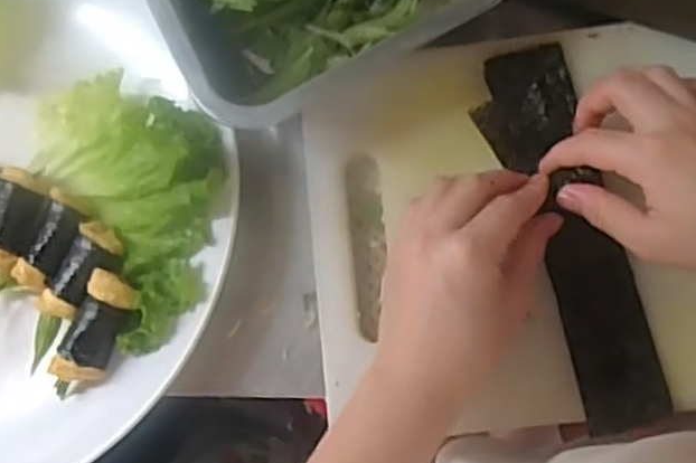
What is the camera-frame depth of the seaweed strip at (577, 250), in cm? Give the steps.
Edge pixels: (506, 51), (627, 432)
True size across the view ≈ 21.5 cm
Apparent size = √((627 - 506)² + (432 - 51)²) = 400 px
Focal length ≈ 820 px
Distance = focal length × true size / apparent size = 820 × 21.5 / 400 = 44.1 cm
